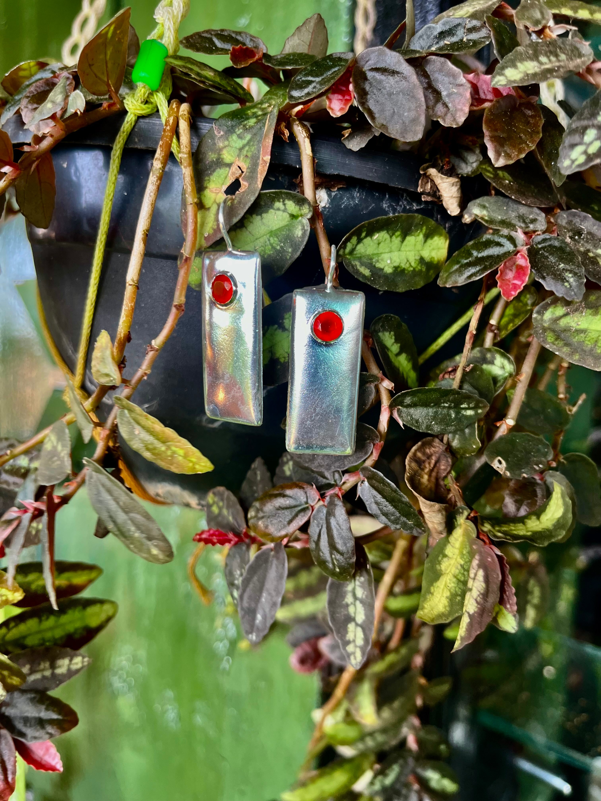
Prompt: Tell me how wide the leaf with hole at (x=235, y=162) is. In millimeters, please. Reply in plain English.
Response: The span of the leaf with hole at (x=235, y=162) from edge to edge is 17 mm.

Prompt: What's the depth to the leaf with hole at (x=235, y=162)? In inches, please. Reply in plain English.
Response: The distance from the camera to the leaf with hole at (x=235, y=162) is 7.1 in.

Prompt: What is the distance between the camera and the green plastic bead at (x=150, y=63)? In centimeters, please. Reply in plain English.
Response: The distance from the camera to the green plastic bead at (x=150, y=63) is 18.9 cm.

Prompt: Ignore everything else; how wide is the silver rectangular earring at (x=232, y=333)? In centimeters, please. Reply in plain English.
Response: The silver rectangular earring at (x=232, y=333) is roughly 1.3 cm across.

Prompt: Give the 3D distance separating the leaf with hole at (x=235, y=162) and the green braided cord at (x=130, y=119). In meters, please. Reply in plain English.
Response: The distance separating the leaf with hole at (x=235, y=162) and the green braided cord at (x=130, y=119) is roughly 0.030 m.

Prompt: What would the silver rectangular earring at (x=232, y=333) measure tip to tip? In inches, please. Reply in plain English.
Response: From one end to the other, the silver rectangular earring at (x=232, y=333) is roughly 2.0 in.

